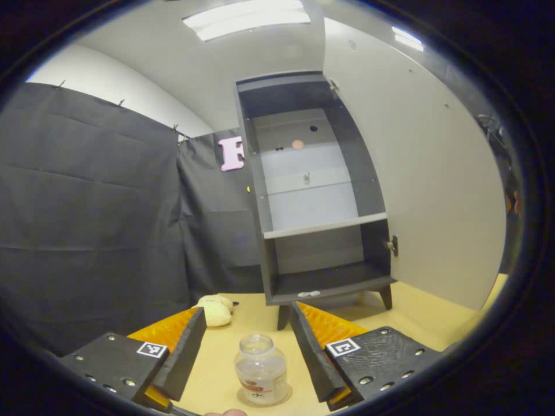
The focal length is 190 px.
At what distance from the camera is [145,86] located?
1.242 m

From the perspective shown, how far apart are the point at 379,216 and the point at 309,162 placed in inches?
16.66

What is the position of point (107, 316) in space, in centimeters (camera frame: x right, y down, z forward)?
(-76.2, 60.4, 42.9)

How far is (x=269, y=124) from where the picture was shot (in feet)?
2.666

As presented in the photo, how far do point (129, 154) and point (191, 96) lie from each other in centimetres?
175.6

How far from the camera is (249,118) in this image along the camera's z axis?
2.158ft

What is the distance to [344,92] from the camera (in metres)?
0.461

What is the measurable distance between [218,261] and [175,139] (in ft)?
3.808

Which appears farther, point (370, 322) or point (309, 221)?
point (309, 221)

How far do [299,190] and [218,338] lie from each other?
2.187ft

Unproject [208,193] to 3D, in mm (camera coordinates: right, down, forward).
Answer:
(-442, -110, 1126)

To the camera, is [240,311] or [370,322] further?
[240,311]

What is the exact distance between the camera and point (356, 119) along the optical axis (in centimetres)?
47.0

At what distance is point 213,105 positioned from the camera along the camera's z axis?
7.195ft

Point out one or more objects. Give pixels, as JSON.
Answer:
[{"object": "bottle", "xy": [261, 369]}]

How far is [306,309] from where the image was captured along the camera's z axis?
12.5cm

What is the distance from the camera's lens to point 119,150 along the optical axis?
2.486ft

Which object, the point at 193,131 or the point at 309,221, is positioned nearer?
the point at 309,221
